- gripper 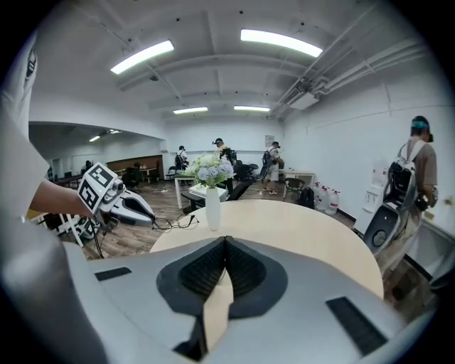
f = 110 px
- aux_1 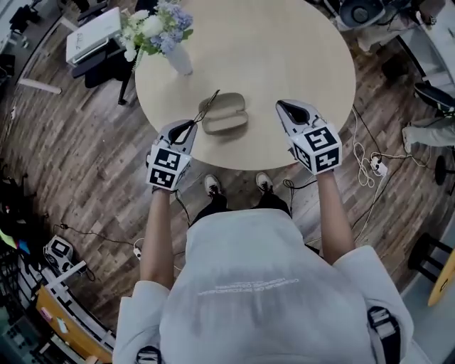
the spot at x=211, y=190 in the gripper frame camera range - 47 centimeters
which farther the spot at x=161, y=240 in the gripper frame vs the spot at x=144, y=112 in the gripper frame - the spot at x=144, y=112 in the gripper frame
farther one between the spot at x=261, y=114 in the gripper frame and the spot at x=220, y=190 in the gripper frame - the spot at x=261, y=114 in the gripper frame
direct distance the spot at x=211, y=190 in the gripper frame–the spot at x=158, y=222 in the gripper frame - 178 centimeters
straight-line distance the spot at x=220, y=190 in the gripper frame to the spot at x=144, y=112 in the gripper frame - 418 centimeters
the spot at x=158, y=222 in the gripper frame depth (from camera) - 166 centimeters
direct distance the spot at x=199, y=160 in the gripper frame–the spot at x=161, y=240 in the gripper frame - 41 centimeters
